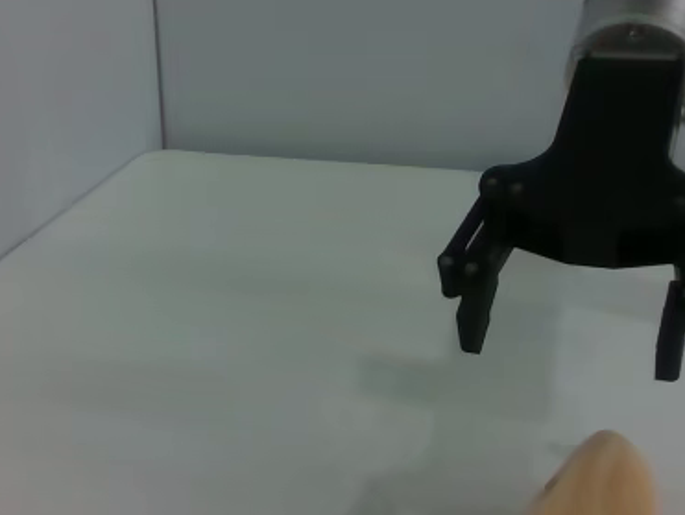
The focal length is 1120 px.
- Estimate the distance between the camera and the surface at x=423, y=375. Give it in mm.
= 571
- how far the surface at x=228, y=41 from the surface at x=102, y=154
Give it in mm.
= 140
- What depth does the camera see the surface at x=381, y=111 at, in mm?
= 878
- Between the surface at x=170, y=340 and the surface at x=102, y=154, how much farther out is the latter, in mm?
= 219
- Compare the depth of the surface at x=359, y=106 and the surface at x=342, y=268; which is closer to the camera?
= surface at x=342, y=268
